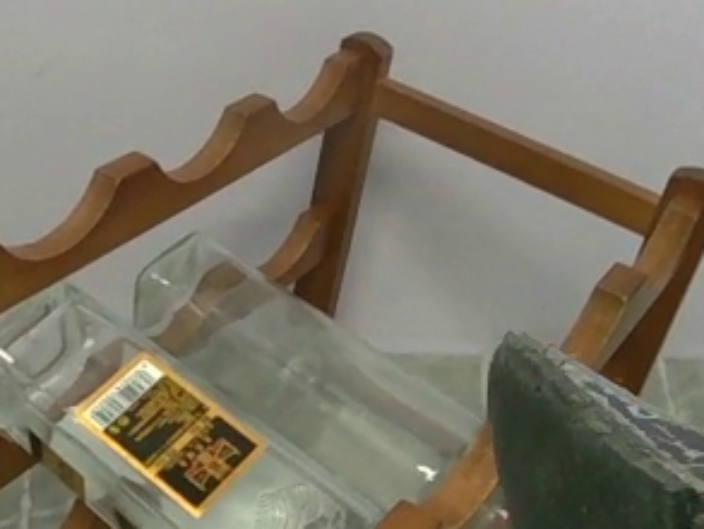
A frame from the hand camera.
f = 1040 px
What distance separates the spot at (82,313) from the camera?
47.5 centimetres

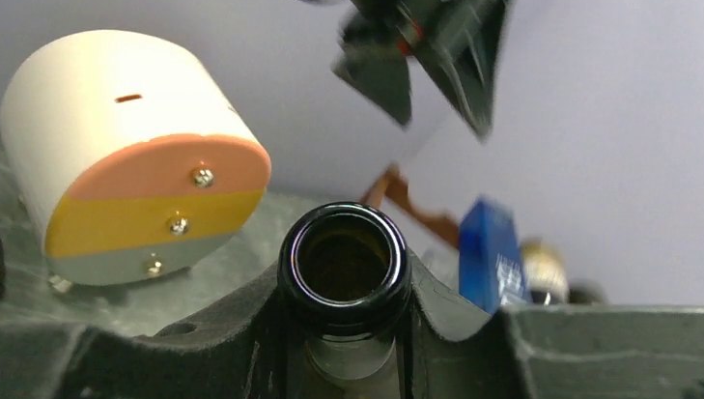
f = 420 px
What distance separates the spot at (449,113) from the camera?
92.0 centimetres

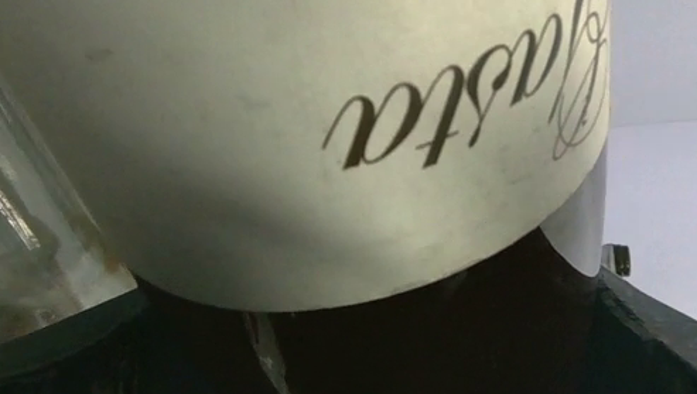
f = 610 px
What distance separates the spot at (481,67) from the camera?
6.4 centimetres

